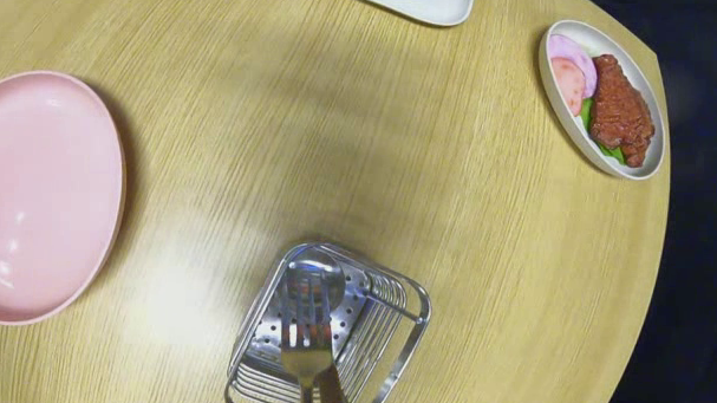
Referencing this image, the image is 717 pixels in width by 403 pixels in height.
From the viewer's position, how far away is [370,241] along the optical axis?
10.97 inches

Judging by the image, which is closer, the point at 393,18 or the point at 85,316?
the point at 85,316

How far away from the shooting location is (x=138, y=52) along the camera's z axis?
259mm

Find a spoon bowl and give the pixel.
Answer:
(313, 270)

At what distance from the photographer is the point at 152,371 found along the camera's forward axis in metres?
0.227

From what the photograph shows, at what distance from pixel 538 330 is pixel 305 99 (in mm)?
295

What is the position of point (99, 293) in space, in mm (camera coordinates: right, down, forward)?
(-186, 71, 227)

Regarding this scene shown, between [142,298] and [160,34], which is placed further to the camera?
[160,34]

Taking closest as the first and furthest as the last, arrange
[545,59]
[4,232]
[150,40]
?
[4,232], [150,40], [545,59]

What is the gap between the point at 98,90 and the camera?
0.810 feet

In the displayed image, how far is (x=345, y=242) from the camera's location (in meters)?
0.275

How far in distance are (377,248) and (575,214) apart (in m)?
0.201

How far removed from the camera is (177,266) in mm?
245

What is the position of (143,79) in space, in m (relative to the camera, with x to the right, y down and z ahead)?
(-0.162, -0.117, 0.257)

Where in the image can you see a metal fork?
(307, 335)

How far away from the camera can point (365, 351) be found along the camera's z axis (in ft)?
0.864

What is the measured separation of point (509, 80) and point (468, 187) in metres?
0.133

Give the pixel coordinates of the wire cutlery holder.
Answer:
(398, 335)

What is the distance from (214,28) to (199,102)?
0.081 meters

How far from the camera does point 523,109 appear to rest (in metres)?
0.329

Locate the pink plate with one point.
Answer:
[20,193]

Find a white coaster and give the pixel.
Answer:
[451, 4]
